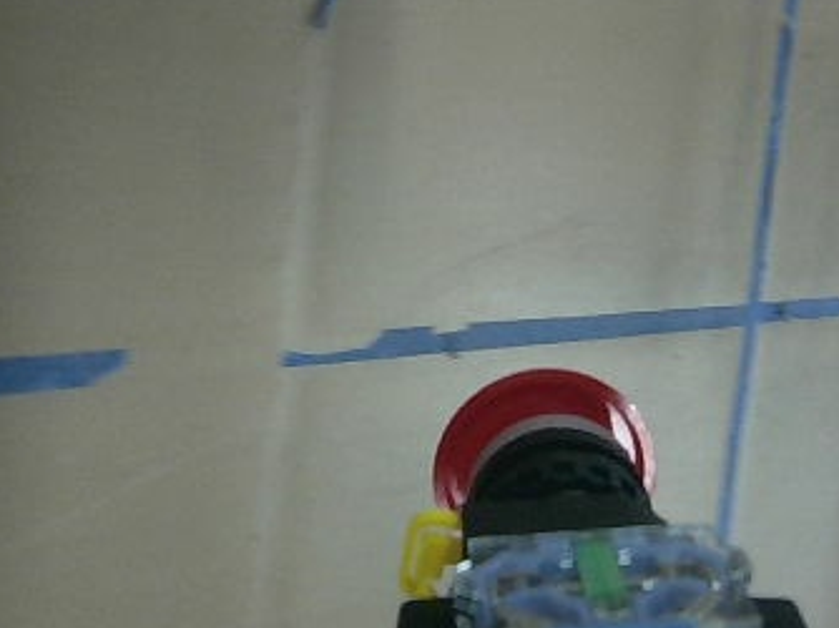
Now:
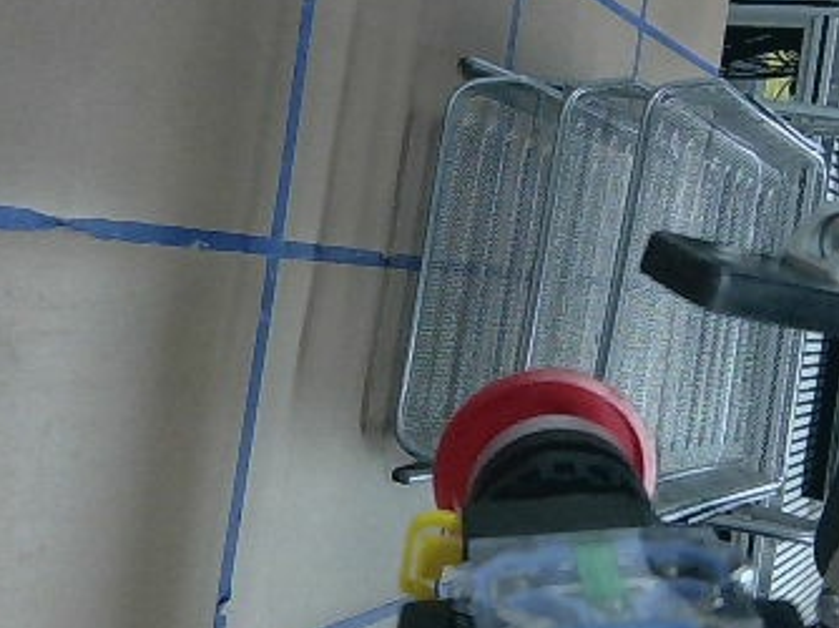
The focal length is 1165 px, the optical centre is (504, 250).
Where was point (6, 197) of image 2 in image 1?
[822, 290]
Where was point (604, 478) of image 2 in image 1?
on the gripper
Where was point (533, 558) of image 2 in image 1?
moved
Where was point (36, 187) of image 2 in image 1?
out of view
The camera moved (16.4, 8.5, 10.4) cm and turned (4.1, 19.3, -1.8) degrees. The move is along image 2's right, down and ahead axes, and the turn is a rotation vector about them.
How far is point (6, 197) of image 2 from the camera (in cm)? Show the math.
Match in image 1: (822, 290)
Lens distortion: small
Corrected for the turn = (822, 290) rotated by (-4.1, -19.3, 1.8) degrees = (420, 375)
Parallax in x = 420 - 6 = 414 px
Pixels from centre = 420 - 504 = -84 px
Depth = (focal length * move right - pixels from centre * move ahead) / parallax = (1165 * 16.4 - (-84) * 10.4) / 414 = (19106 - (-873.6)) / 414 = 19979.6 / 414 = 48.3 cm
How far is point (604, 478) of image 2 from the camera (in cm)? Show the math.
Match in image 1: it moves with the camera, so can't triangulate
Depth: about 19.1 cm
